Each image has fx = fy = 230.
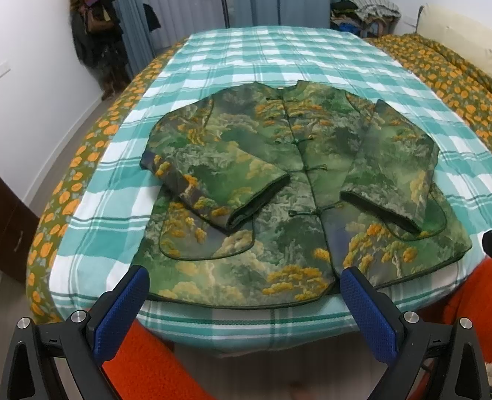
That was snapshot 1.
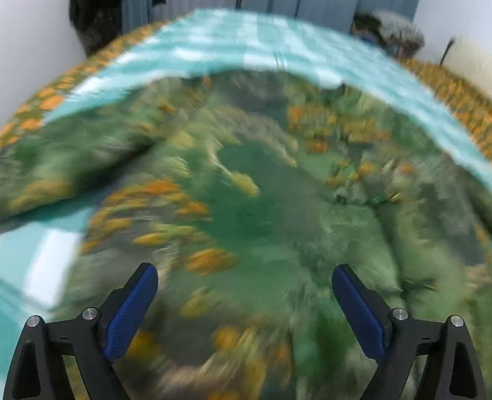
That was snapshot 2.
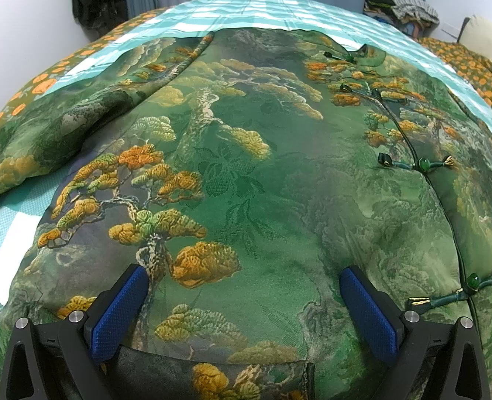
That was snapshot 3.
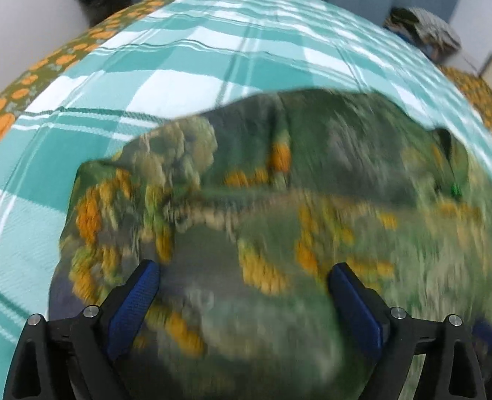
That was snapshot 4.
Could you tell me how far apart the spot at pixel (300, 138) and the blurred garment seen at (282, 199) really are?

Taking depth into account, the spot at pixel (300, 138) and the blurred garment seen at (282, 199) are 1.7 in apart.

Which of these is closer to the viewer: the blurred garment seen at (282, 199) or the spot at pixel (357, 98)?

Of the spot at pixel (357, 98) and the blurred garment seen at (282, 199), the one nearer the lens is the blurred garment seen at (282, 199).

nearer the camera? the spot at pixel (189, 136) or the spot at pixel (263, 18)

Weighing the spot at pixel (189, 136) against the spot at pixel (263, 18) for camera distance, the nearer is the spot at pixel (189, 136).

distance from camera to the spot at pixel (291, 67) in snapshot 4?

The spot at pixel (291, 67) in snapshot 4 sits 9.8 in from the camera.

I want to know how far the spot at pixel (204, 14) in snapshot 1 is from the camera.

The picture puts the spot at pixel (204, 14) in snapshot 1 at a depth of 102.8 in.

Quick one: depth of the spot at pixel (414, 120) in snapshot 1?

The z-distance from the camera to the spot at pixel (414, 120) in snapshot 1 is 21.3 in.

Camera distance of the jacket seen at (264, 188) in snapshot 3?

The scene depth at the jacket seen at (264, 188) in snapshot 3 is 4.9 in.

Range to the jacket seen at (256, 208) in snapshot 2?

Relative to the camera, the jacket seen at (256, 208) in snapshot 2 sits at a depth of 7.5 in.

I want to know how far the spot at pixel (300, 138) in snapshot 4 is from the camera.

Along the camera's viewing axis, the spot at pixel (300, 138) in snapshot 4 is 5.2 in out.

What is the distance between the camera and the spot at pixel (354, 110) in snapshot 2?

Relative to the camera, the spot at pixel (354, 110) in snapshot 2 sits at a depth of 13.0 in.

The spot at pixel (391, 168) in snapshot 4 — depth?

As far as I can tell, the spot at pixel (391, 168) in snapshot 4 is 5.8 in from the camera.

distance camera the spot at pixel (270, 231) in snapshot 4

The scene depth at the spot at pixel (270, 231) in snapshot 4 is 4.1 in.

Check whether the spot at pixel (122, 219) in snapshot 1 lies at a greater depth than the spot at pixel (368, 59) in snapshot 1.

no

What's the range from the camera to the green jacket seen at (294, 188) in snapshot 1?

The picture puts the green jacket seen at (294, 188) in snapshot 1 at a depth of 14.0 in.

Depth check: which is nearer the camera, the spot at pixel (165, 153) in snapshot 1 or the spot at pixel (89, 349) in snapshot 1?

The nearer to the camera, of the spot at pixel (165, 153) in snapshot 1 and the spot at pixel (89, 349) in snapshot 1, is the spot at pixel (89, 349) in snapshot 1.

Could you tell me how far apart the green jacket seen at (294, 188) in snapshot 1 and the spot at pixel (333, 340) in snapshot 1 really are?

The vector from the green jacket seen at (294, 188) in snapshot 1 to the spot at pixel (333, 340) in snapshot 1 has a length of 23.4 in.

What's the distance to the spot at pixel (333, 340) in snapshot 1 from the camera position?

The range from the camera to the spot at pixel (333, 340) in snapshot 1 is 24.4 in.

